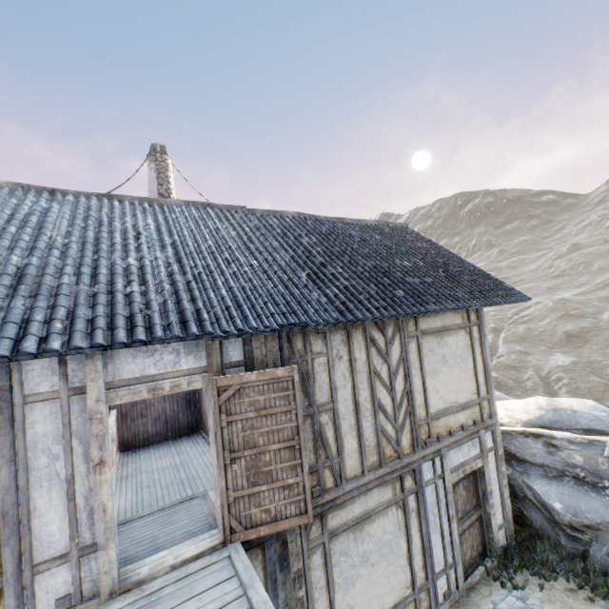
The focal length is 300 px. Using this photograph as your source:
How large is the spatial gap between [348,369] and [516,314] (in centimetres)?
4591

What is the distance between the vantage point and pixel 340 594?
491cm

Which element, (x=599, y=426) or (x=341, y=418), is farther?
(x=599, y=426)

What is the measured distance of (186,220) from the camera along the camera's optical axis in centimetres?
638

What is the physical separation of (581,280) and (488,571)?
54.2m

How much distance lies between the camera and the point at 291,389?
4.39m

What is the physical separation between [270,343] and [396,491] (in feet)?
12.4

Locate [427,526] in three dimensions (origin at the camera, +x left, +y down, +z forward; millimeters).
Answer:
(-2401, 4330, 5934)

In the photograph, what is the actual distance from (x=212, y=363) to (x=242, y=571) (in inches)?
96.5

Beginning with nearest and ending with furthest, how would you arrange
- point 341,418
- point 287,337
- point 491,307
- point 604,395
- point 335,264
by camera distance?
point 287,337
point 341,418
point 335,264
point 604,395
point 491,307

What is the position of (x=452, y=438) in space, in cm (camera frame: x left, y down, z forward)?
(-316, 286, 651)

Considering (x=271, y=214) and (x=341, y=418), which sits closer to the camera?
(x=341, y=418)

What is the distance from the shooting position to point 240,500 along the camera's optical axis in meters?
4.11

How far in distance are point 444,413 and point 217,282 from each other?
540 cm

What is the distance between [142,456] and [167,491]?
238 cm

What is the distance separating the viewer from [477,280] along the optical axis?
7684 mm

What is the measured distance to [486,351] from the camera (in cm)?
756

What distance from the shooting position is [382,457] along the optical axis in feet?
18.2

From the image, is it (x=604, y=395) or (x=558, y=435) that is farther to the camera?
(x=604, y=395)

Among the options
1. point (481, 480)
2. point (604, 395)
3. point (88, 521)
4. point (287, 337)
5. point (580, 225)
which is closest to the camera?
point (88, 521)

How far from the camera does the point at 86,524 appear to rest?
3.44m

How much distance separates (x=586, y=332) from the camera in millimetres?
32062

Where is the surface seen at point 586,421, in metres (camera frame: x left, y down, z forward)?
(-7.58, 3.13, 8.18)
